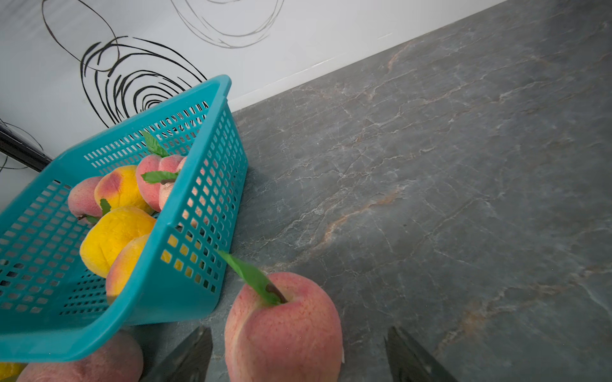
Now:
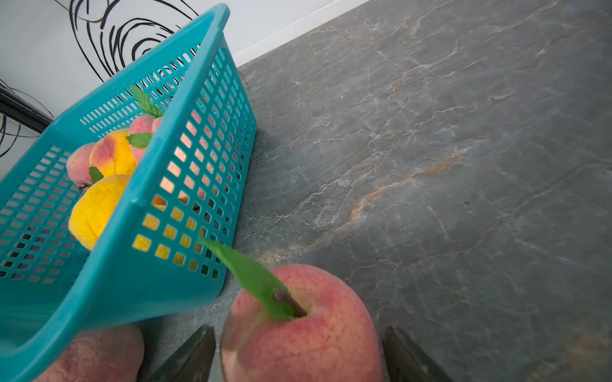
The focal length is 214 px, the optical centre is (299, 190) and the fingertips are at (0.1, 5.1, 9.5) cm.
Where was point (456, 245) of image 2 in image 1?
[397, 256]
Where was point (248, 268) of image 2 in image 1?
[249, 271]
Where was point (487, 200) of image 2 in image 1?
[417, 223]
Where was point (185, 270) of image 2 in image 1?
[192, 281]
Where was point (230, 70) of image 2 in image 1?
[229, 123]
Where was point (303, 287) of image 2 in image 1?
[287, 285]
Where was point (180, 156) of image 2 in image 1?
[193, 191]
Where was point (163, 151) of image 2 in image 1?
[187, 187]
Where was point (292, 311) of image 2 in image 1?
[279, 299]
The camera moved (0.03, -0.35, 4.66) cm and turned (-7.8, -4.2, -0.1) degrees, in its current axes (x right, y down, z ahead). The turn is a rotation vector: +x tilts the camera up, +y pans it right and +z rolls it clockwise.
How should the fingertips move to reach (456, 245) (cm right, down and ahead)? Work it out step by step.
Match in image 1: (397, 256)
Lens distortion: small
With the camera's turn undone = (397, 256) rotated by (7.8, 4.2, 0.1) degrees = (413, 227)
Disparity in x = 413 - 456 = -43 px
Pixels from centre = 413 - 299 = 114 px
Depth = (focal length × move right - pixels from centre × move ahead) / disparity = (214 × 0.03 - 114 × 4.66) / (-43) = (6.42 - 531.24) / (-43) = -524.82 / (-43) = 12.2 cm
Right of the camera = (x - centre x) × depth / focal length = (456 - 299) × 12.2 / 214 = 9.0 cm
Down from the camera = (y - centre y) × depth / focal length = (245 - 190) × 12.2 / 214 = 3.1 cm
From the fingertips = (right, down, depth) - fingertips = (9.0, 3.1, 12.2) - (0.1, 5.1, 9.5) = (8.9, -2.0, 2.7) cm
Would closing now pinch that exact spot? no
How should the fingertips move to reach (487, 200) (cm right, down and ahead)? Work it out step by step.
Match in image 1: (417, 223)
Lens distortion: small
With the camera's turn undone = (417, 223) rotated by (7.8, 4.2, 0.1) degrees = (437, 195)
Disparity in x = 437 - 487 = -50 px
Pixels from centre = 437 - 299 = 138 px
Depth = (focal length × move right - pixels from centre × move ahead) / disparity = (214 × 0.03 - 138 × 4.66) / (-50) = (6.42 - 643.08) / (-50) = -636.66 / (-50) = 12.7 cm
Right of the camera = (x - centre x) × depth / focal length = (487 - 299) × 12.7 / 214 = 11.2 cm
Down from the camera = (y - centre y) × depth / focal length = (200 - 190) × 12.7 / 214 = 0.6 cm
From the fingertips = (right, down, depth) - fingertips = (11.2, 0.6, 12.7) - (0.1, 5.1, 9.5) = (11.1, -4.5, 3.2) cm
Would closing now pinch that exact spot? no
